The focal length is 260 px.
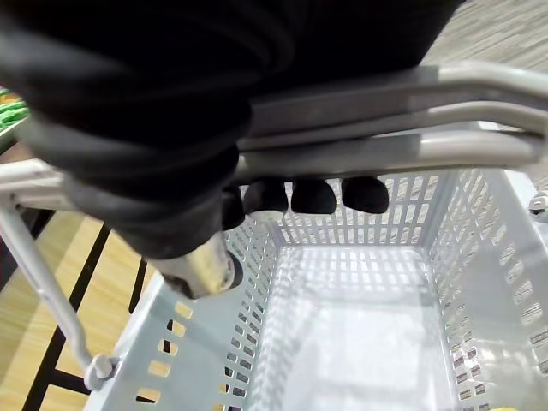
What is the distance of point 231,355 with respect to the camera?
266 mm

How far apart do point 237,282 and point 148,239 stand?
0.059 m

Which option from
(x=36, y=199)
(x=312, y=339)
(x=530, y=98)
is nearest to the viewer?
(x=530, y=98)

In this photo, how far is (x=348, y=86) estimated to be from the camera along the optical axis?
6.4cm

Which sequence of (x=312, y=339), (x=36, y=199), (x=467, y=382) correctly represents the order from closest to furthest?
(x=36, y=199), (x=467, y=382), (x=312, y=339)

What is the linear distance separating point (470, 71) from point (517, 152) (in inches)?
0.95

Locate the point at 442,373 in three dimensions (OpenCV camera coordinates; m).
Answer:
(0.178, 0.161, 0.262)

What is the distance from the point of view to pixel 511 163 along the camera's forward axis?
0.214 feet

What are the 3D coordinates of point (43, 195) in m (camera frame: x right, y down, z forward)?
(-0.080, -0.007, 0.091)

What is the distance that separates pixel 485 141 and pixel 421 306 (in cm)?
30.1

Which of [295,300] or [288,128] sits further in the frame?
[295,300]

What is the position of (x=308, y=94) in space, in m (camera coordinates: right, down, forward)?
(0.011, -0.031, 0.066)

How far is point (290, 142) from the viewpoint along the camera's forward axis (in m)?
0.077

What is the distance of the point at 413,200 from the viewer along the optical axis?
0.954 feet

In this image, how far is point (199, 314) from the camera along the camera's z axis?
22.3cm

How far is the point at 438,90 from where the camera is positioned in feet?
0.198

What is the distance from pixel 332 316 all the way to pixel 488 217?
0.660ft

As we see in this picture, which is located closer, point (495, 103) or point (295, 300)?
point (495, 103)

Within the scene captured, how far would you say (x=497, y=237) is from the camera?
180 millimetres

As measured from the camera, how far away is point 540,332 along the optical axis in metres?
0.137

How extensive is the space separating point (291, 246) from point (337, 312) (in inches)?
4.48

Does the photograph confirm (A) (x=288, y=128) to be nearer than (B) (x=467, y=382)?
Yes

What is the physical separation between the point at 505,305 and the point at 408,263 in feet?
0.567
